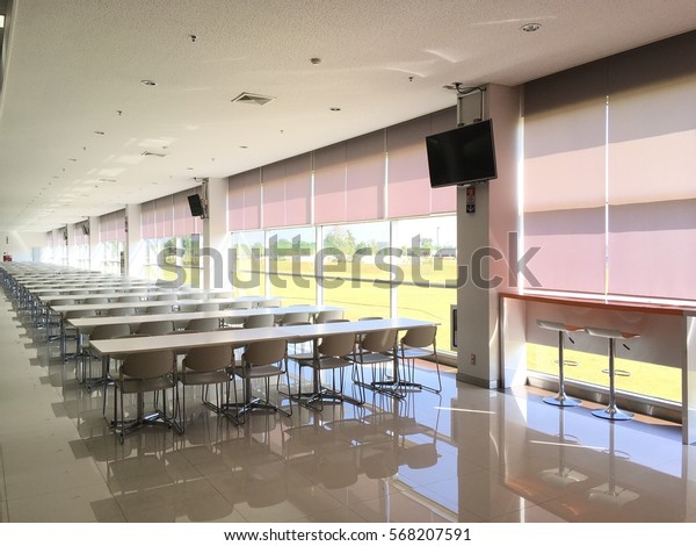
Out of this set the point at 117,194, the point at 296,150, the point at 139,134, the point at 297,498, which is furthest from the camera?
the point at 117,194

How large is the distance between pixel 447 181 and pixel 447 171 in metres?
0.12

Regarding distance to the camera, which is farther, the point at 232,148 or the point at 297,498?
the point at 232,148

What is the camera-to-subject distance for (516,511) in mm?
3133

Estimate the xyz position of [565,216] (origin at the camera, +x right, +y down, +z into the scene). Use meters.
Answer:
(2.39, -0.62, 5.94)

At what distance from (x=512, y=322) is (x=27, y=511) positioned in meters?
4.98

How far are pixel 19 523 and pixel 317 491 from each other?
1676mm

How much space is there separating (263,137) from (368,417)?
5169 millimetres

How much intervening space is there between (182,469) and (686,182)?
482cm

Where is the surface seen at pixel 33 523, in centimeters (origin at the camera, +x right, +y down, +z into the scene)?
(-174, 138, 298)

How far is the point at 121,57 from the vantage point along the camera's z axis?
4.95 m

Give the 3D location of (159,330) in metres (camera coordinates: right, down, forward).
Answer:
(-2.28, 0.69, 6.52)

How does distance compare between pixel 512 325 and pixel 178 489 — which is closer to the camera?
pixel 178 489

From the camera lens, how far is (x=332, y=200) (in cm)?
958

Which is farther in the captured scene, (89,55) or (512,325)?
(512,325)

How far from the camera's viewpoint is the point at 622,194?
5.36 meters

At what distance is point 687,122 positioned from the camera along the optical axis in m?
4.80

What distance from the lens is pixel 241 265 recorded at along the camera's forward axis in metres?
14.1

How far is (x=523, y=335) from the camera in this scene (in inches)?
251

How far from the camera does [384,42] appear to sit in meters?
4.71

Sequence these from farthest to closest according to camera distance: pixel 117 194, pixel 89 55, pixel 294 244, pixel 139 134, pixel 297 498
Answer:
pixel 117 194 > pixel 294 244 > pixel 139 134 > pixel 89 55 > pixel 297 498

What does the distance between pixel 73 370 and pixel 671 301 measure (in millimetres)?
6930

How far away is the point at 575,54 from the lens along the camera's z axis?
5.18 meters
